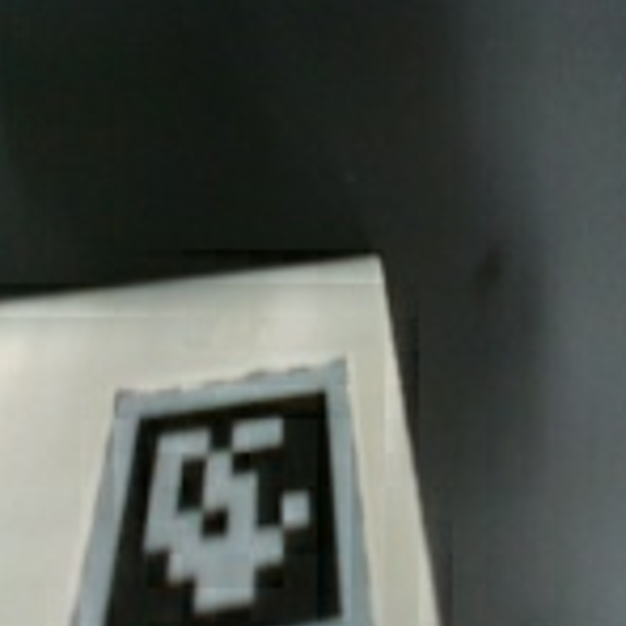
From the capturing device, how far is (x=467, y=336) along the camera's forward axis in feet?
0.298

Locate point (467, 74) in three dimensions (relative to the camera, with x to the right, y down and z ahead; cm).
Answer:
(1.9, -1.6, 8.1)

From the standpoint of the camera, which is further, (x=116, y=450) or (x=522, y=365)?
(x=522, y=365)

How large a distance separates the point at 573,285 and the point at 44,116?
68mm

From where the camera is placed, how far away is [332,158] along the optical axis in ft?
0.272

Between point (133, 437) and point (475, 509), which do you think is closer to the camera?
point (133, 437)

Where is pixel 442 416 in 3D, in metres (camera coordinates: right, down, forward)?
(0.018, 0.008, 0.094)

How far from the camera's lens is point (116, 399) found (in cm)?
7.3

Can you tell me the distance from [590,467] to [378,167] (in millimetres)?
43

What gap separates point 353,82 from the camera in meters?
0.080

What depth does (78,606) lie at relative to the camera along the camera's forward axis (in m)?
0.057

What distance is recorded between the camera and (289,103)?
3.18 inches

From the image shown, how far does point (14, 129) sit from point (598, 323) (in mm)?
76

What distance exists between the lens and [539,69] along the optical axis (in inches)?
3.18

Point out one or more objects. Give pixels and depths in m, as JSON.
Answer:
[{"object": "tag", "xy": [238, 513], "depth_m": 0.062}]

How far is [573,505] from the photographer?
0.327 ft

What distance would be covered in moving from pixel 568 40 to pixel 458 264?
2.1 centimetres
